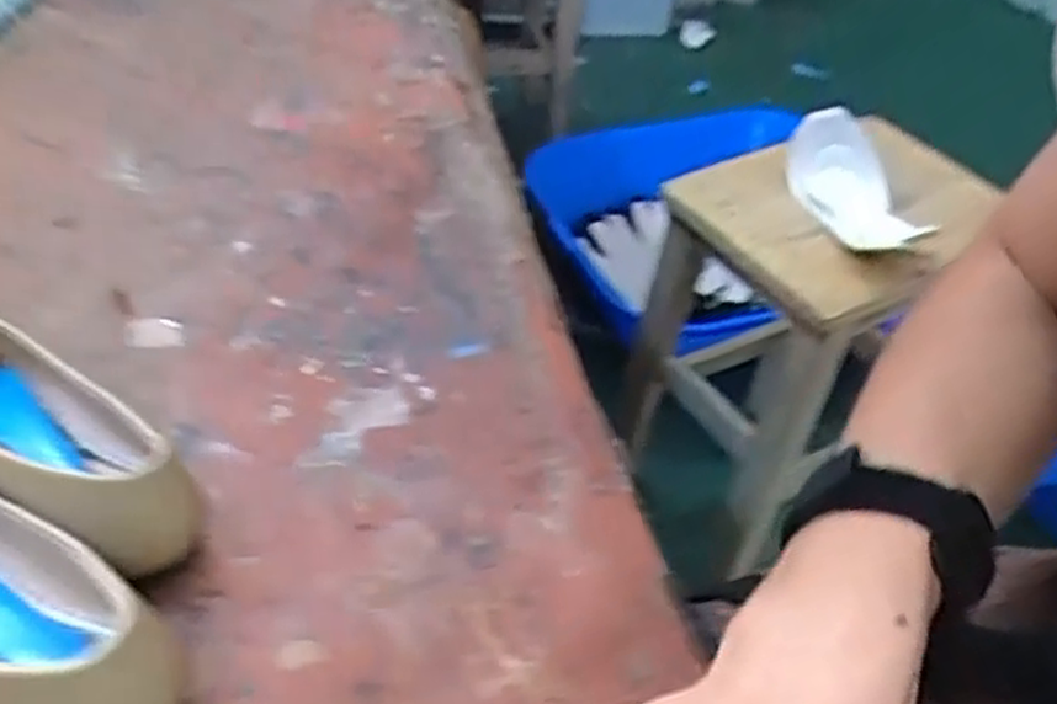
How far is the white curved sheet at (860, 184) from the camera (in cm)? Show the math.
Opposite edges: (805, 115), (906, 249)
True span ≈ 16.7 cm
Span in the image = √((906 - 805)² + (249 - 115)²) = 168 px
Focal length ≈ 940 px
Distance = focal length × true span / span in the image = 940 × 16.7 / 168 = 93.4 cm
